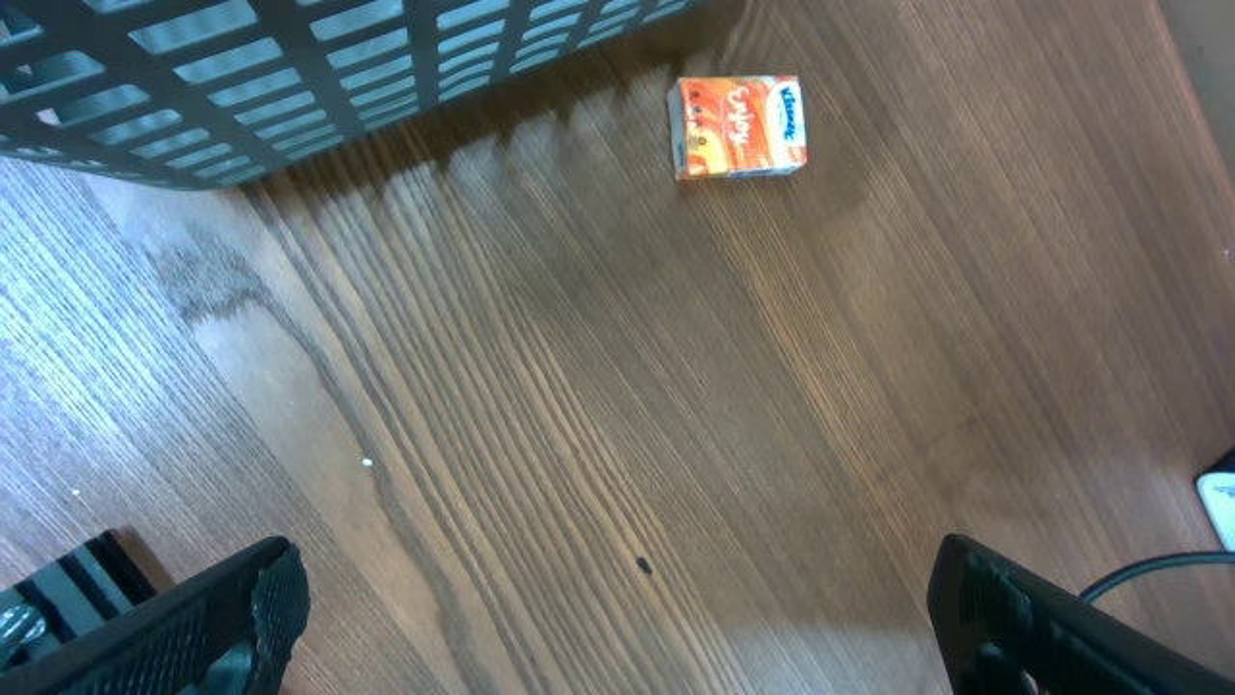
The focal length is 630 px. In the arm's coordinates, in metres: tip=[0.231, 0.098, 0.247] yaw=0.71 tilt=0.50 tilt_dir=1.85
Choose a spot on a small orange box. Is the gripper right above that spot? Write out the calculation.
Small orange box: at (736, 114)
Spot straight below the gripper: (511, 407)
Offset right in the picture ≈ 0.119 m
Offset up in the picture ≈ 0.163 m
Picture right, in the arm's axes = (cos(yaw), sin(yaw)) = (cos(0.71), sin(0.71)) = (0.758, 0.652)
Picture up, in the arm's axes = (-sin(yaw), cos(yaw)) = (-0.652, 0.758)
Move = offset right * picture right + offset up * picture up = 0.119 * (0.758, 0.652) + 0.163 * (-0.652, 0.758) = (-0.016, 0.201) m
New position = tip + move = (0.231, 0.098) + (-0.016, 0.201) = (0.215, 0.299) m
Distance to move = sqrt((-0.016)^2 + 0.201^2) = 0.202 m
Lined up (within 0.02 m)? 0.202 >= 0.02, so no
